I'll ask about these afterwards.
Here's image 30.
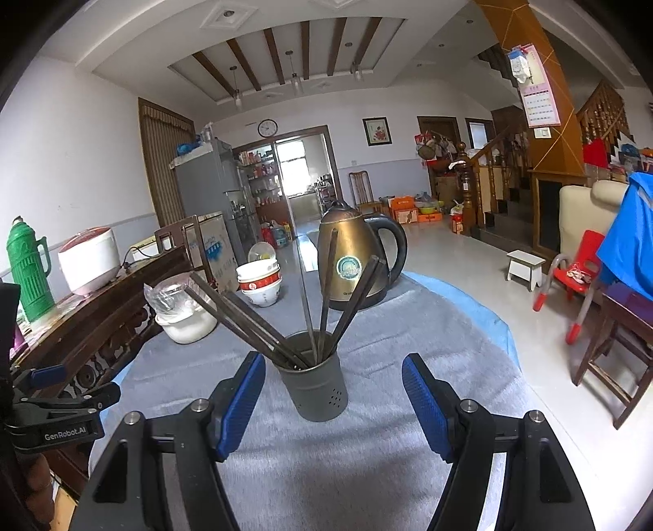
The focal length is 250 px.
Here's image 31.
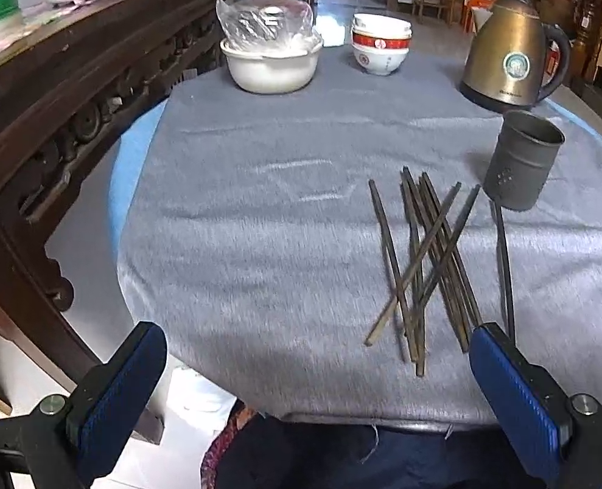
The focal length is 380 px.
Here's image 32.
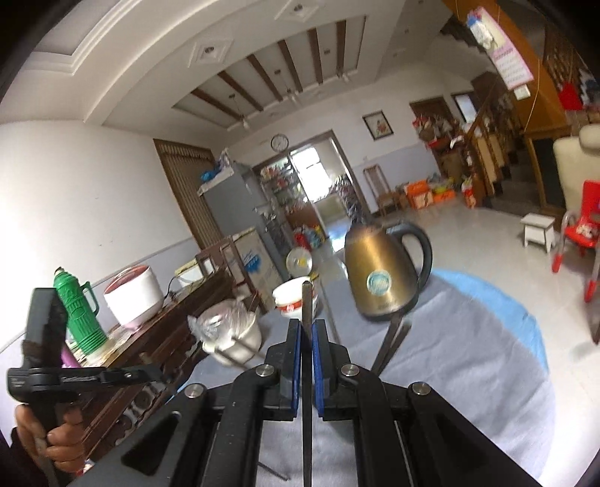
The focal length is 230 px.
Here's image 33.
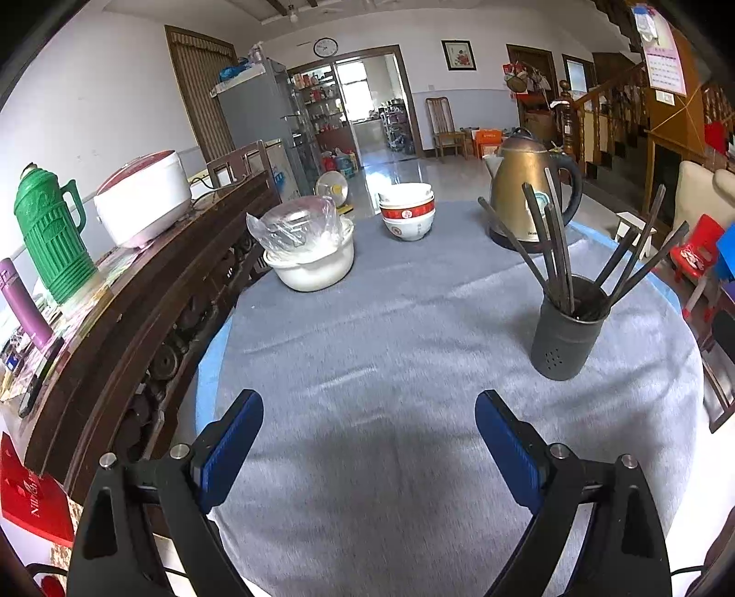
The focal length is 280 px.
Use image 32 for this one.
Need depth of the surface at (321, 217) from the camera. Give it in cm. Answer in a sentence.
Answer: The surface at (321, 217) appears at a camera distance of 488.8 cm.
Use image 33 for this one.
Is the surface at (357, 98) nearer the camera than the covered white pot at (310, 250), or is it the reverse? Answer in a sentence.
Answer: From the camera's viewpoint, the closer of the surface at (357, 98) and the covered white pot at (310, 250) is the covered white pot at (310, 250).
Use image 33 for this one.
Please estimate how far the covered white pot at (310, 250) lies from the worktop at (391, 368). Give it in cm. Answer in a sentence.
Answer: As the crow flies, the covered white pot at (310, 250) to the worktop at (391, 368) is 23.9 cm.
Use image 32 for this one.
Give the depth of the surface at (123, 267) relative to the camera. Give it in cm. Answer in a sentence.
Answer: From the look of it, the surface at (123, 267) is 144.1 cm from the camera.
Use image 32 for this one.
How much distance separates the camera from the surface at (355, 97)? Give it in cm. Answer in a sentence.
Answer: From the lens, the surface at (355, 97) is about 372.7 cm away.
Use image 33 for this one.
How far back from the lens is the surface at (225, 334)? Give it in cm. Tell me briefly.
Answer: The surface at (225, 334) sits 48.5 cm from the camera.
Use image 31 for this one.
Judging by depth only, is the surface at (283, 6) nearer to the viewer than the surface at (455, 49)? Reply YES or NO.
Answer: YES
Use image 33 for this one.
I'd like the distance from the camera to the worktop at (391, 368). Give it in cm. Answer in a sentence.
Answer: The z-distance from the camera to the worktop at (391, 368) is 35.3 cm.
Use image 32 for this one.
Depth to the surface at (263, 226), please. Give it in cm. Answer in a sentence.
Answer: The surface at (263, 226) appears at a camera distance of 298.3 cm.
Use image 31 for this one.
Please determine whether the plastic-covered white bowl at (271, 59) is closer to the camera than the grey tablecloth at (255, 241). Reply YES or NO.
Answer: NO
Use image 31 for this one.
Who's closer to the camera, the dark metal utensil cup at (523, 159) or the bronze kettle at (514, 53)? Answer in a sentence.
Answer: When the dark metal utensil cup at (523, 159) and the bronze kettle at (514, 53) are compared by distance to the camera, the closer is the dark metal utensil cup.
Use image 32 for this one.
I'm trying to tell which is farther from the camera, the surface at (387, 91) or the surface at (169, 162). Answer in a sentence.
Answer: Between the surface at (169, 162) and the surface at (387, 91), the one that lies farther from the camera is the surface at (387, 91).
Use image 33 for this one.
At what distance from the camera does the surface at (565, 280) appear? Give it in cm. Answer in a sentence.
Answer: From the lens, the surface at (565, 280) is about 19.3 cm away.
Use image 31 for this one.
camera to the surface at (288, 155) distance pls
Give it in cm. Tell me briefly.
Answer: The surface at (288, 155) sits 47.2 cm from the camera.
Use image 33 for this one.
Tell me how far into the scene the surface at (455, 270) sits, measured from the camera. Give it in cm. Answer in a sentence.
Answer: The distance from the camera to the surface at (455, 270) is 47.9 cm.
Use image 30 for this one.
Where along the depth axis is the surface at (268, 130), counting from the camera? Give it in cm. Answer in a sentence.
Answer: The range from the camera to the surface at (268, 130) is 388.1 cm.
